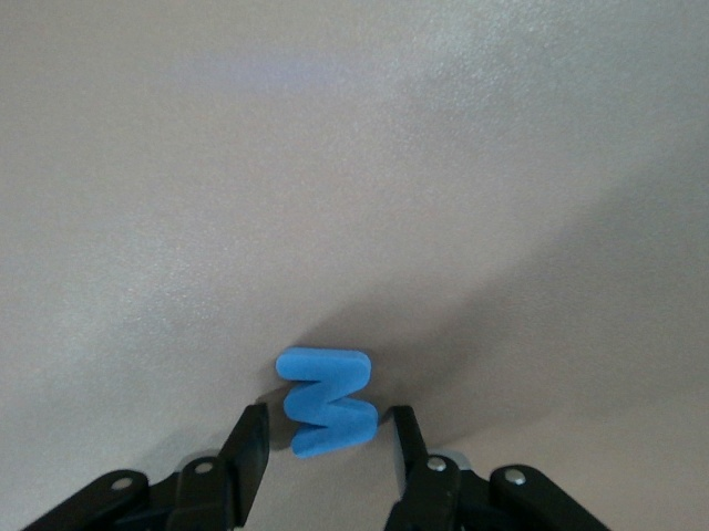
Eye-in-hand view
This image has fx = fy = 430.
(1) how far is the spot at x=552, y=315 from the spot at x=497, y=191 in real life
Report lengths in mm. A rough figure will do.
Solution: About 47 mm, straight-line.
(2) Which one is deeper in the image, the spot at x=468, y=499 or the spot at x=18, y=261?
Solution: The spot at x=18, y=261, it's more distant.
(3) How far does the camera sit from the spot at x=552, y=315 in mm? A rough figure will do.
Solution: Depth: 147 mm.
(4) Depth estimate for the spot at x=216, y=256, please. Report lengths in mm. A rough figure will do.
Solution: It's about 152 mm away.
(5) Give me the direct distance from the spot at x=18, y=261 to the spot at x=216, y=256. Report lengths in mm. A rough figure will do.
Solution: Roughly 76 mm in a straight line.
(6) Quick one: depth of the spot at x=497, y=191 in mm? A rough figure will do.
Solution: Approximately 142 mm.
